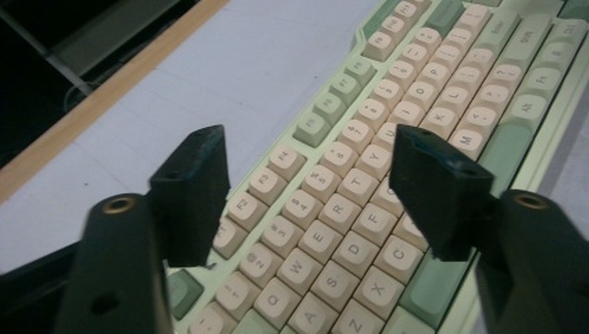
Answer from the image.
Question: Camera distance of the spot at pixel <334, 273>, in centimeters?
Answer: 14.6 centimeters, roughly.

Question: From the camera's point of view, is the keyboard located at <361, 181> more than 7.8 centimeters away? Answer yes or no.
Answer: Yes.

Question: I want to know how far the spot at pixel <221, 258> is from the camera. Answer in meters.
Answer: Somewhere near 0.168 meters.

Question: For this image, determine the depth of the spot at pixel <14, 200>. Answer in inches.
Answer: 11.5 inches.

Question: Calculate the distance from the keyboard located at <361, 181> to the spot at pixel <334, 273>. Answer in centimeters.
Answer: roughly 5.2 centimeters

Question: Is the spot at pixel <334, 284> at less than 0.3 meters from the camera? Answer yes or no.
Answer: Yes.

